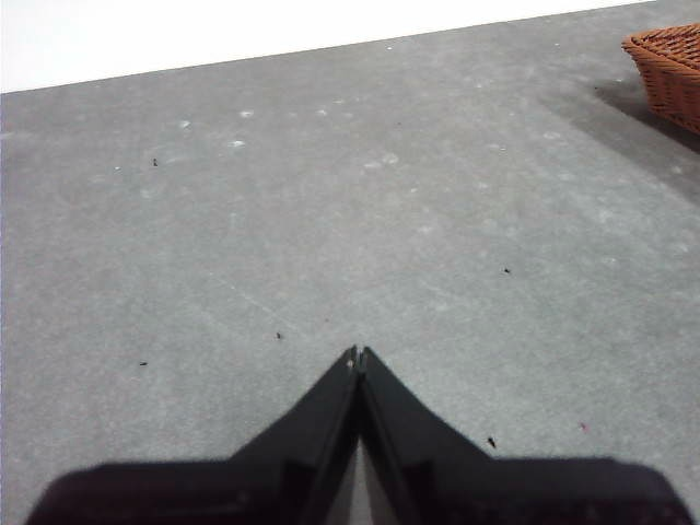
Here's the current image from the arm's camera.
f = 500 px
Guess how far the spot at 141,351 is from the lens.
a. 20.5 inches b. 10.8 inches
b
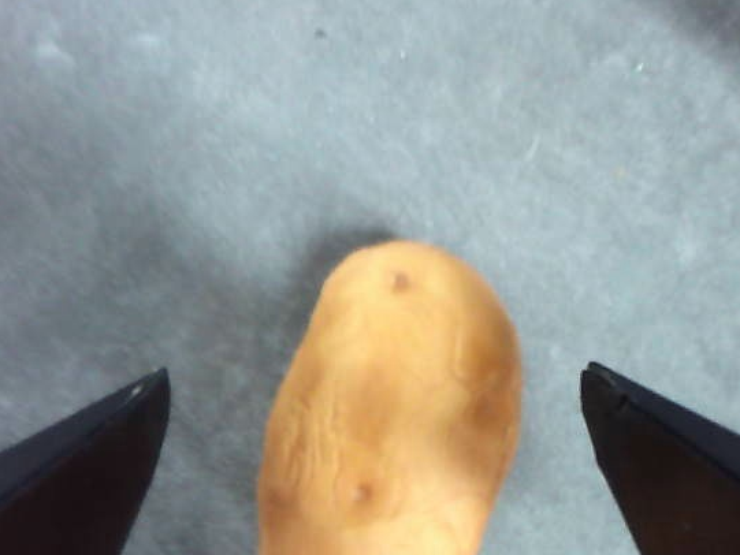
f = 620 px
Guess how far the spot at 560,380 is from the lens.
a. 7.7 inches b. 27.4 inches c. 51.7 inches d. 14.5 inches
a
